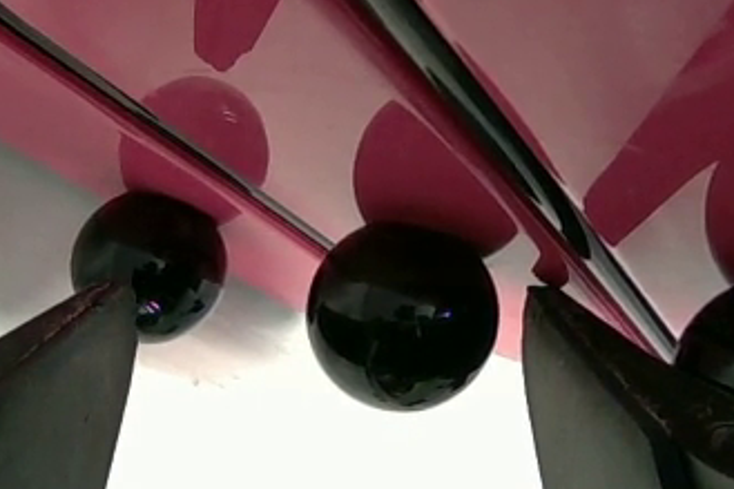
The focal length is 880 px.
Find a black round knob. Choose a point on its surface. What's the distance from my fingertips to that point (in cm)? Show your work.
Where the fingertips would meet: at (324, 303), depth ≈ 14.9 cm
Black round knob: at (400, 298), depth ≈ 12.6 cm
Forward = object depth - fingertip depth = 12.6 - 14.9 = -2.3 cm
Right of the fingertips ≈ 1.2 cm
Down from the fingertips ≈ -0.3 cm
Total distance = √(forward² + right² + down²) = √((-2.3)² + 1.2² + (-0.3)²) = 2.6 cm
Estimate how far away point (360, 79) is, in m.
0.09
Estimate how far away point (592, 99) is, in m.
0.08
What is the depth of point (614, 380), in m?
0.10
